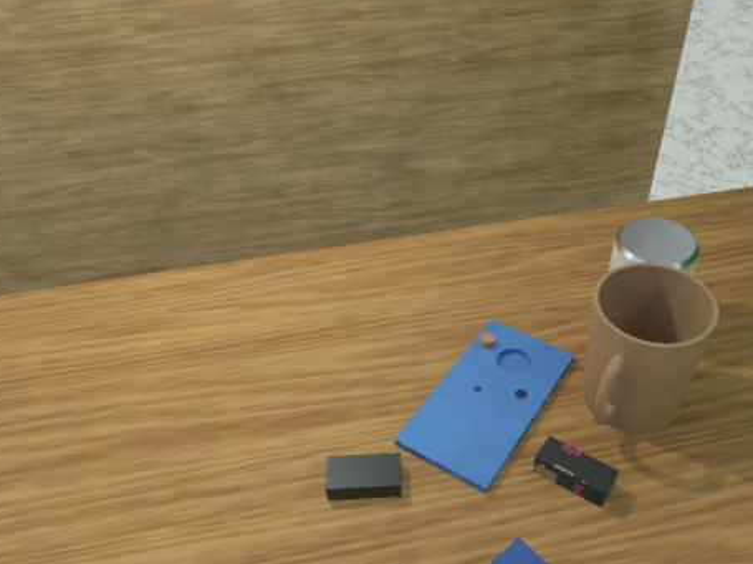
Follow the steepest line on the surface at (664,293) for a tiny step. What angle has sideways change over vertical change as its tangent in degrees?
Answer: Roughly 3 degrees.
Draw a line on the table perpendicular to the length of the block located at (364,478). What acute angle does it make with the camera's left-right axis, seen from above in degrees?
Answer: Roughly 86 degrees.
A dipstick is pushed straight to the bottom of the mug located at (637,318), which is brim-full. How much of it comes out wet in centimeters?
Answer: Roughly 11.2 centimeters.
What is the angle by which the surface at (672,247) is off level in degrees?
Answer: Roughly 0 degrees.
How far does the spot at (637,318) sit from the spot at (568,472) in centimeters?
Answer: Roughly 16.1 centimeters.
